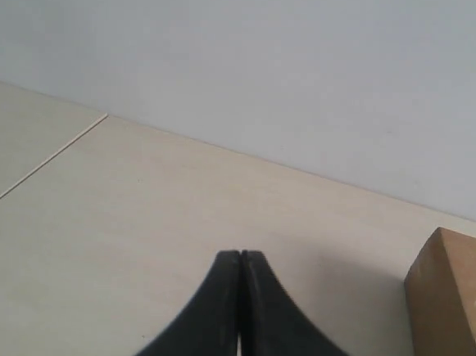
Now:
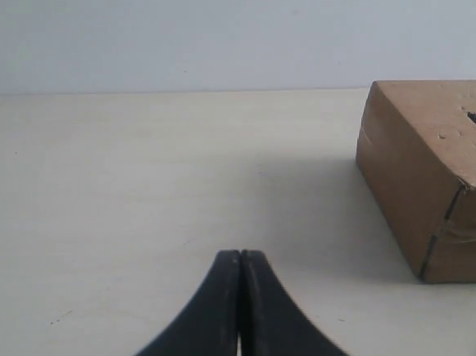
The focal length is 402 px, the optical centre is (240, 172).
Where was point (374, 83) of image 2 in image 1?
[439, 228]
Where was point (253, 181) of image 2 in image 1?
[312, 271]
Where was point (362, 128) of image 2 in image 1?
[417, 260]
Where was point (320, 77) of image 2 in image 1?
[396, 189]
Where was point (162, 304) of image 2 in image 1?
hidden
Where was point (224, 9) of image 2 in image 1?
[330, 114]
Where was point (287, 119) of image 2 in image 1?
[355, 221]
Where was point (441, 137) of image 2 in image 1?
out of view
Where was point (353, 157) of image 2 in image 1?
[402, 279]
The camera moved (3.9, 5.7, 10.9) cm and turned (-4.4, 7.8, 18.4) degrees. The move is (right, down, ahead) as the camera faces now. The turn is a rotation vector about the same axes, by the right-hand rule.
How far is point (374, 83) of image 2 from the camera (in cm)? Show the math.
In image 1: (439, 228)
Lens distortion: small
With the camera's turn undone = (439, 228) rotated by (4.4, -7.8, -18.4) degrees = (377, 142)
Disparity in y = 142 - 83 = 59 px
Pixels from centre = 142 - 172 = -30 px
Depth = (focal length · move down - pixels from centre · move ahead) / disparity = (402 · 5.7 - (-30) · 10.9) / 59 = (2291.4 - (-327)) / 59 = 2618.4 / 59 = 44.4 cm
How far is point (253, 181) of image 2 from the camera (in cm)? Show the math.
In image 1: (312, 271)
Lens distortion: small
With the camera's turn undone = (312, 271) rotated by (4.4, -7.8, -18.4) degrees = (279, 220)
Disparity in y = 220 - 181 = 39 px
Pixels from centre = 220 - 172 = 48 px
Depth = (focal length · move down - pixels from centre · move ahead) / disparity = (402 · 5.7 - 48 · 10.9) / 39 = (2291.4 - 523.2) / 39 = 1768.2 / 39 = 45.3 cm
